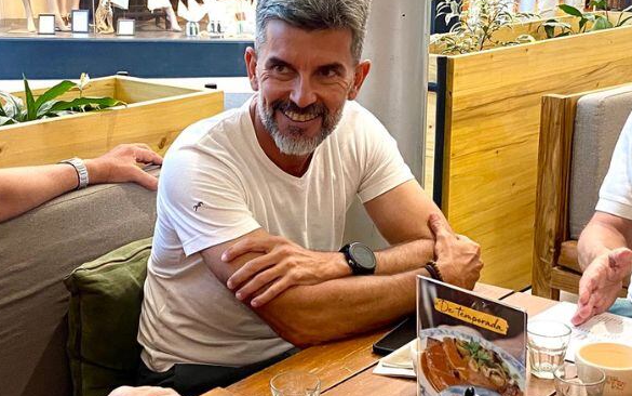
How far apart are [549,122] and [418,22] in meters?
0.80

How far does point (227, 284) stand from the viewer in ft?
7.01

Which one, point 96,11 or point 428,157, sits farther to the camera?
point 96,11

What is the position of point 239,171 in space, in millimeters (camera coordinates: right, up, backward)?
(-175, 60, -2269)

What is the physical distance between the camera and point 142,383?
7.76ft

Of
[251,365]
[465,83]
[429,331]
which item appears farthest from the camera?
[465,83]

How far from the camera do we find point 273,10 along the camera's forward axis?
7.24 feet

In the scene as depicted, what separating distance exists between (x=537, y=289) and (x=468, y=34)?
1364 millimetres

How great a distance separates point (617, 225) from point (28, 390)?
1.56m

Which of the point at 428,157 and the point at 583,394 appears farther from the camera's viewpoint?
the point at 428,157

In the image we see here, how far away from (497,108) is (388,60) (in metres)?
1.03

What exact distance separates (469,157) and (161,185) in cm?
198

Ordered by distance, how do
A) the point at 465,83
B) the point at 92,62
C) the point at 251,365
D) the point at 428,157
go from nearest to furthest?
the point at 251,365 < the point at 465,83 < the point at 428,157 < the point at 92,62

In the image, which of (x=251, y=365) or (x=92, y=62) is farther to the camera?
(x=92, y=62)

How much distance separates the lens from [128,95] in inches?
136

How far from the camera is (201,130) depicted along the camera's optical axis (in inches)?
90.9

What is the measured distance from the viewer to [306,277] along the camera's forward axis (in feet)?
6.89

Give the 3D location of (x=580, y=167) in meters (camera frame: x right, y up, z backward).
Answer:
(0.98, 0.11, -3.71)

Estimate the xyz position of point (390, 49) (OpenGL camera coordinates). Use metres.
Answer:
(0.23, 0.47, -3.18)

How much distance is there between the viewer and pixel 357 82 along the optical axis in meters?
2.38

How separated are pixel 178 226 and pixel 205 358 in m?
0.32

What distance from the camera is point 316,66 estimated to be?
2213mm

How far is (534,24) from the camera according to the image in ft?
16.9
